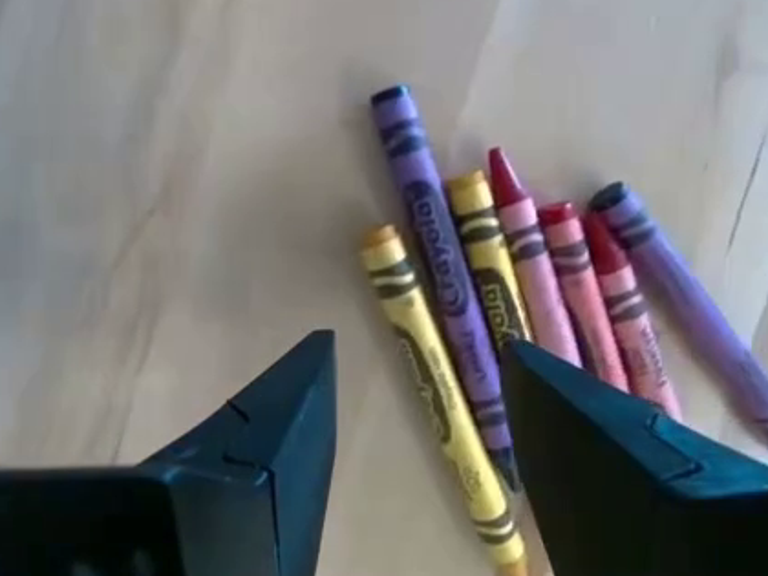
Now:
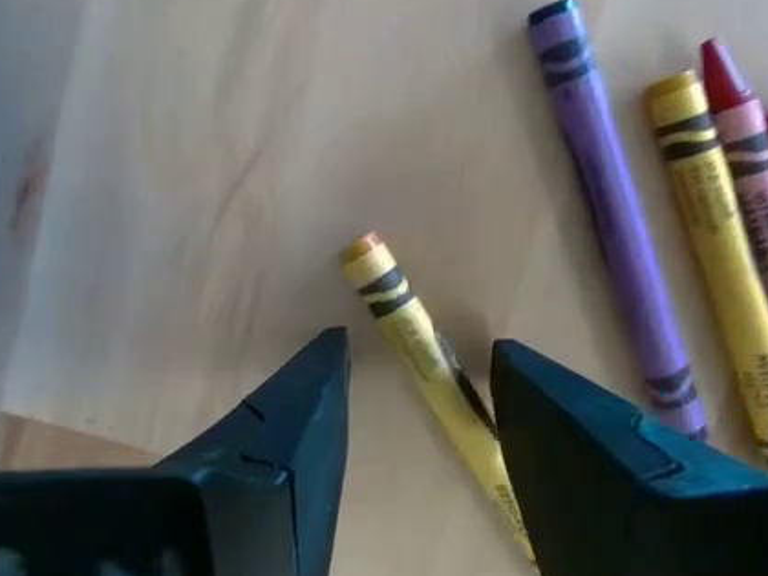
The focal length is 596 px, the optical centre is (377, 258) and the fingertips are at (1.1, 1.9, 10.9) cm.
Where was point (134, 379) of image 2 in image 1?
[26, 407]
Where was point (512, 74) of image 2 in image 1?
[358, 143]
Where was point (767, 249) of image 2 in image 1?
[537, 318]
